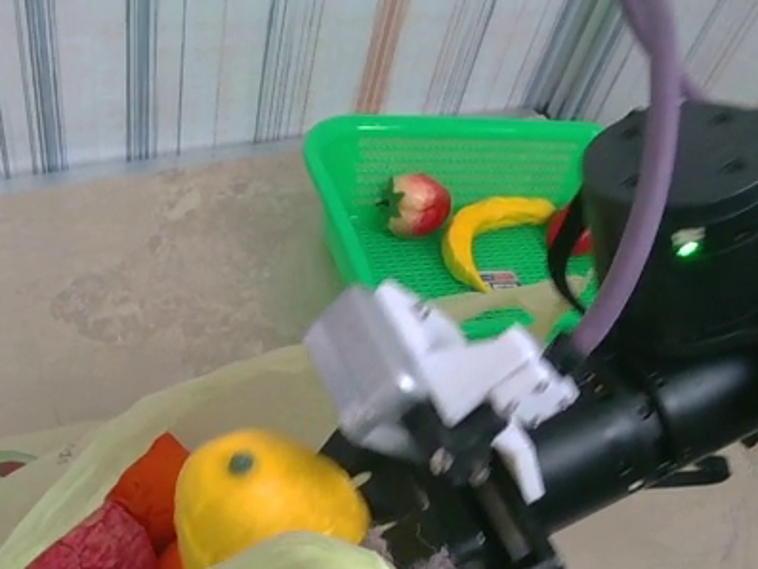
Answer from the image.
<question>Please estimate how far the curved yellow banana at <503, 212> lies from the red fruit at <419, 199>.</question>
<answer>10.5 centimetres</answer>
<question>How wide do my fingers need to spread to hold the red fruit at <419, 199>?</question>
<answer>6.5 centimetres</answer>
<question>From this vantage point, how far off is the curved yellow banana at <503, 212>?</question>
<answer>74.3 centimetres</answer>
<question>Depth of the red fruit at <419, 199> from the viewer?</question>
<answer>68.3 centimetres</answer>
